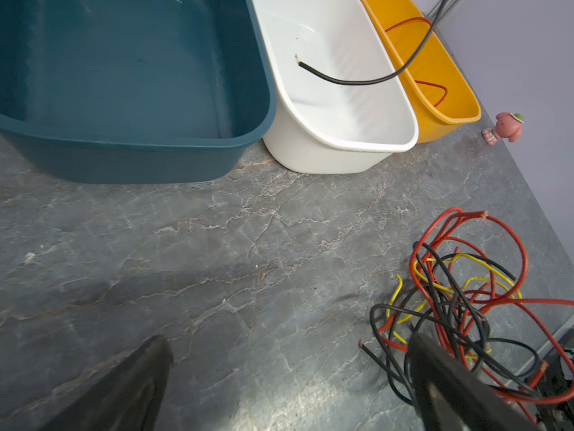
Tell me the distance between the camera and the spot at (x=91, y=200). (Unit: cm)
15.7 cm.
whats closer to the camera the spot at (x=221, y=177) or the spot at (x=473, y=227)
The spot at (x=221, y=177).
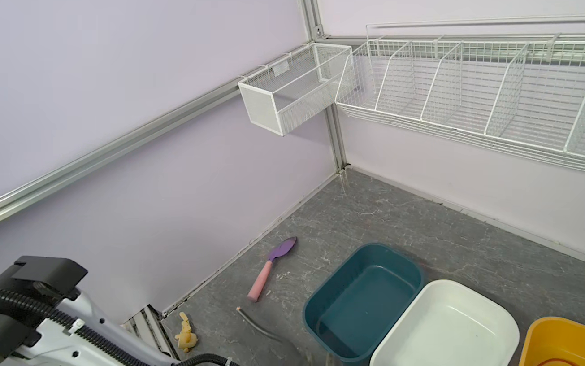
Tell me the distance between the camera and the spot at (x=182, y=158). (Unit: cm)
76.0 cm.
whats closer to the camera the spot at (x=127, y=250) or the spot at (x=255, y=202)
The spot at (x=127, y=250).
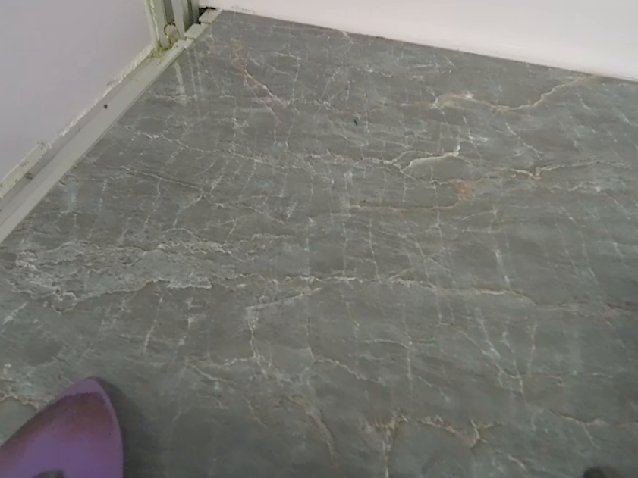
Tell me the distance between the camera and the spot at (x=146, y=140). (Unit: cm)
31.5 cm.
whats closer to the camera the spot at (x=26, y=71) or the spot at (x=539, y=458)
The spot at (x=539, y=458).
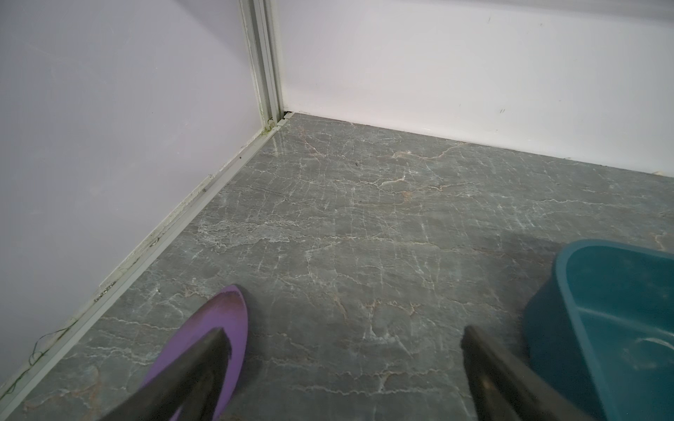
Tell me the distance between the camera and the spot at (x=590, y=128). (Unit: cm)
35.9 cm.
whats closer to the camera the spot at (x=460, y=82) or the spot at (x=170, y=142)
The spot at (x=170, y=142).
